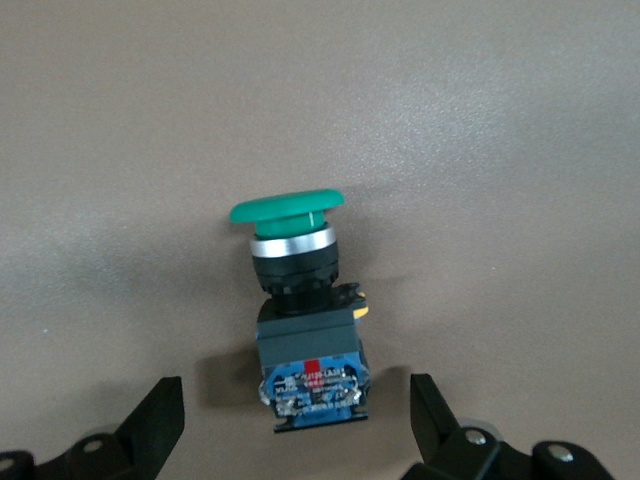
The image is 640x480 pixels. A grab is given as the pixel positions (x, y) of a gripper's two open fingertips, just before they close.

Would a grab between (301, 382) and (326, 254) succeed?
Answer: No

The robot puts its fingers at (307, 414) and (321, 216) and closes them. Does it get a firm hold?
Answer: No

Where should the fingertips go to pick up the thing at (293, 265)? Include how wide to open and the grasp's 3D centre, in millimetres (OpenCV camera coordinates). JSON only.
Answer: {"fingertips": [[234, 310], [391, 287]], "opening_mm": 60, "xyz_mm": [-4, 22, 146]}

